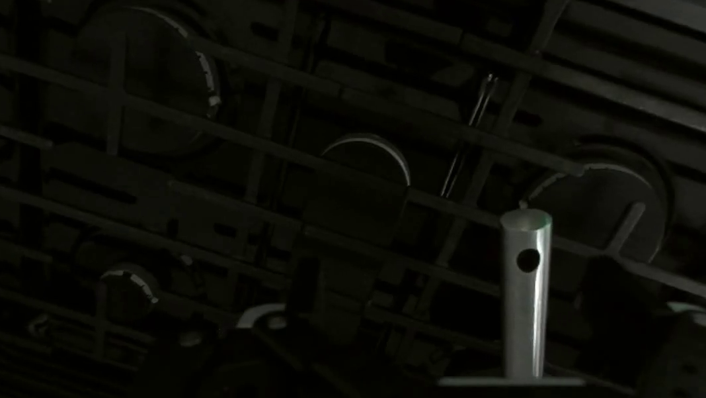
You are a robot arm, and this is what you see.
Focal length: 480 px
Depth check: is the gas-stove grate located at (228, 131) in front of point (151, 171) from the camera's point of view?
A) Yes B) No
A)

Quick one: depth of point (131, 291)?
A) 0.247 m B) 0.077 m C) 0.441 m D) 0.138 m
C)

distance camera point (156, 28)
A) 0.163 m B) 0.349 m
B)

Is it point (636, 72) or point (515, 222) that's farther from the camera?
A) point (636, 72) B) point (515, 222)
A)

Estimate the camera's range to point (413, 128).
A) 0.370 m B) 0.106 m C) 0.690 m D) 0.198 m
A)

